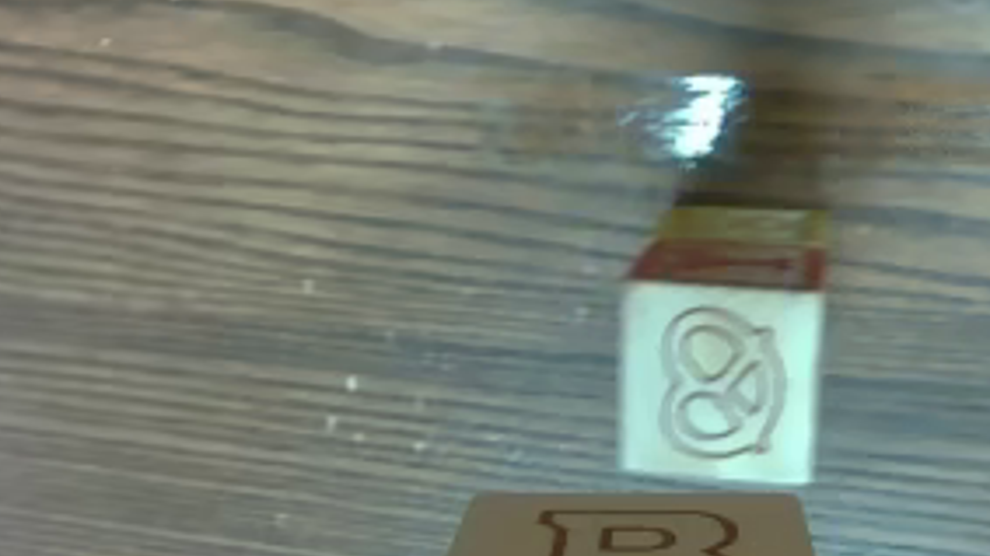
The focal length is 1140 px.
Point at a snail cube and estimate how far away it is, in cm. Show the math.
Location: (729, 274)
Endpoints: (625, 337), (820, 349)
Size in pixels = √((820 - 625)² + (349 - 337)²) = 195 px
Actual size ≈ 2.9 cm
Distance from the camera = focal length × actual size / size in pixels = 1140 × 2.9 / 195 = 17.0 cm
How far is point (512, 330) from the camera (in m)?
0.24
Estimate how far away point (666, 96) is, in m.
0.22
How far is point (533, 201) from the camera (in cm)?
23.0
